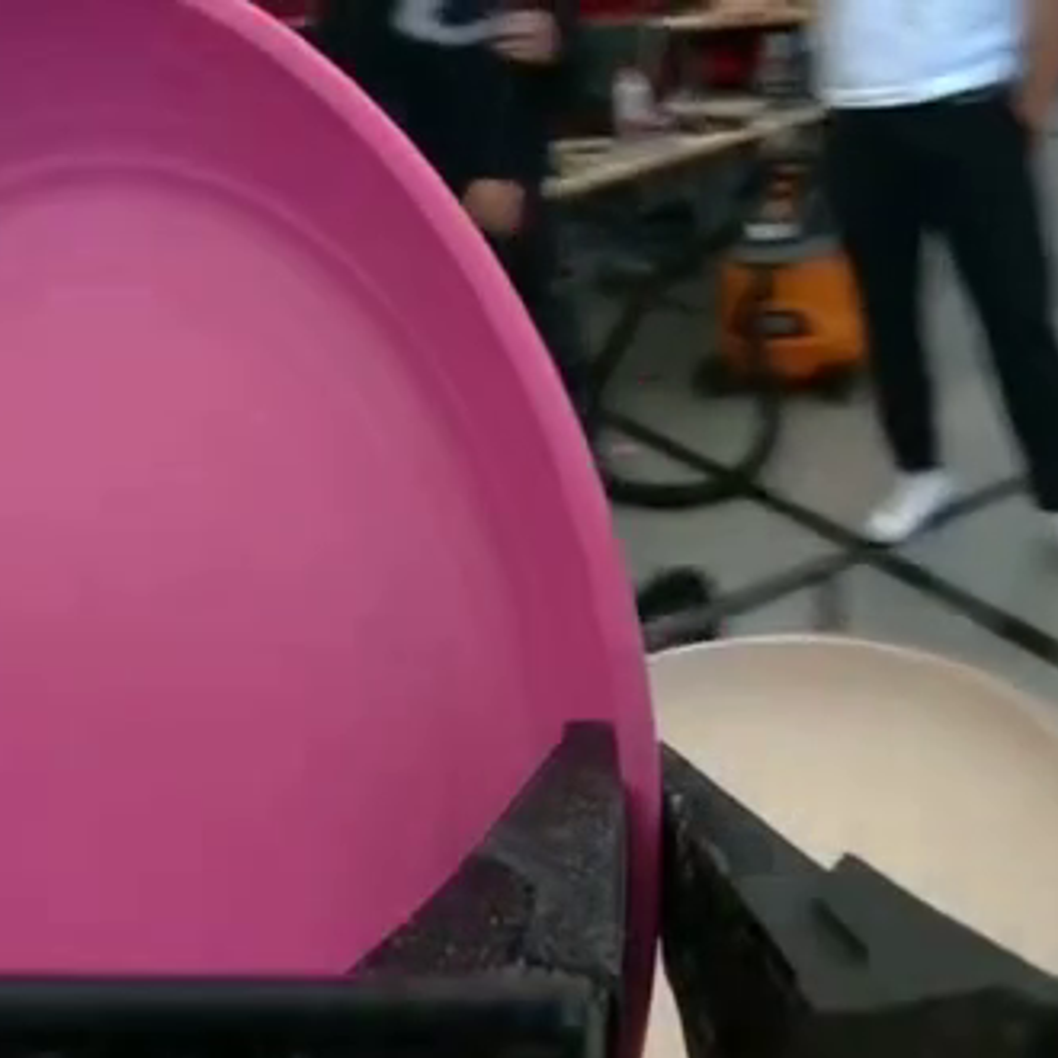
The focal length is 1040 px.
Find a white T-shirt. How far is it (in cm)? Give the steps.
Pixel: (905, 49)
Edges: (812, 54), (1021, 54)
Size in pixels = 1021 - 812 = 209 px
Real size ≈ 33.9 cm
Distance = focal length · real size / size in pixels = 1040 · 33.9 / 209 = 168.7 cm
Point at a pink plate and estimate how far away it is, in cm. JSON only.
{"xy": [100, 594], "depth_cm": 15.0}
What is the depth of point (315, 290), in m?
0.132
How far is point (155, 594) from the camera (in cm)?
14.7
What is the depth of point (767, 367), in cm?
293.0
